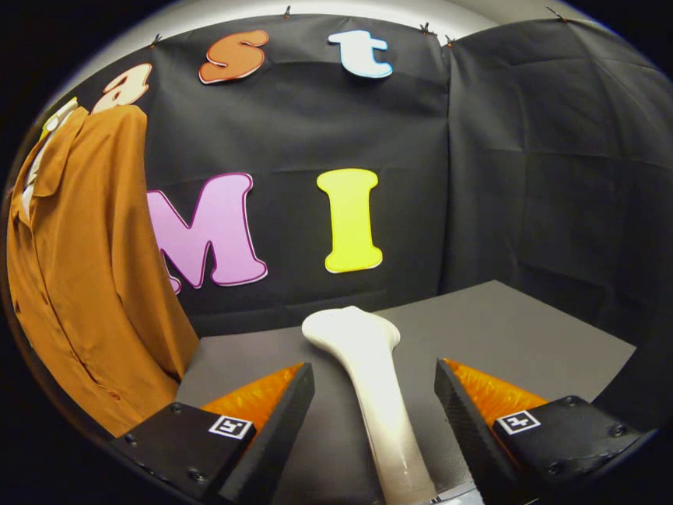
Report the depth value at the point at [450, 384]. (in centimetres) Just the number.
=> 10.4
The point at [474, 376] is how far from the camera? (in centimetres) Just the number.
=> 10.5
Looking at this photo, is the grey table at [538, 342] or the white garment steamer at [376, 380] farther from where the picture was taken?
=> grey table
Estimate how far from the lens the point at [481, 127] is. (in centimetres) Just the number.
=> 64.4
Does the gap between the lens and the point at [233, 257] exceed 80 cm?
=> No.
